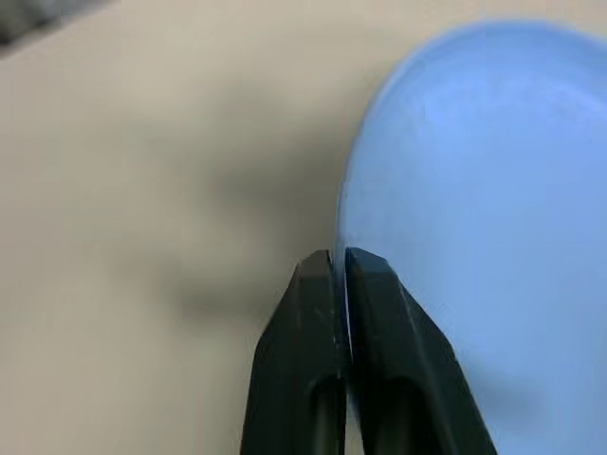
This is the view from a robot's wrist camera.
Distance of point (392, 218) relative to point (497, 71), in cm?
Roughly 8.0 cm.
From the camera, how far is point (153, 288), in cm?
About 12.6 cm.
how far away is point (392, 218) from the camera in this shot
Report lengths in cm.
I'd say 11.7 cm.
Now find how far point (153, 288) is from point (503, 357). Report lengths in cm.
It's about 11.5 cm.
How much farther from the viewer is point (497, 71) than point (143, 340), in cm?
I'd say 2.6 cm.
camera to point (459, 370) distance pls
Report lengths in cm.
Approximately 6.4 cm.
